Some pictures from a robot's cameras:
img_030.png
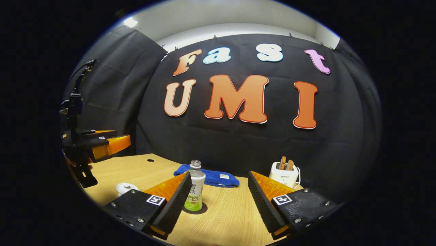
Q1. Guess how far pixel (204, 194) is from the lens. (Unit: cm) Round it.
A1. 37

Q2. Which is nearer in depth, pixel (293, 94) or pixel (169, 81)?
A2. pixel (293, 94)

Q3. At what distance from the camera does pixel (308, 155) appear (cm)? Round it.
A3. 40

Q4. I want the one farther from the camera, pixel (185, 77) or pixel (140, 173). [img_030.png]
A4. pixel (185, 77)

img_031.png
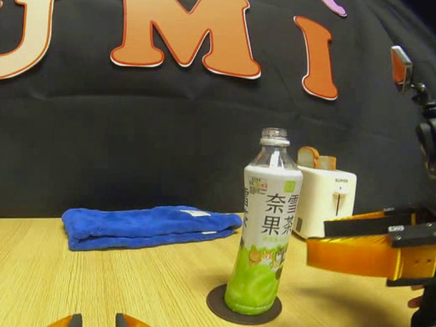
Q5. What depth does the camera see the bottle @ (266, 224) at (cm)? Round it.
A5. 25

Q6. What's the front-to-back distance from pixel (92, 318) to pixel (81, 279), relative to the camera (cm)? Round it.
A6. 8

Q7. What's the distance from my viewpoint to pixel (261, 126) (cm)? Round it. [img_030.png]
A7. 50

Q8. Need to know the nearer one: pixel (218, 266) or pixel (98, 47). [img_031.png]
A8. pixel (218, 266)

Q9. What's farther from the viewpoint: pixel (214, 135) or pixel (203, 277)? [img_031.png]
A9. pixel (214, 135)

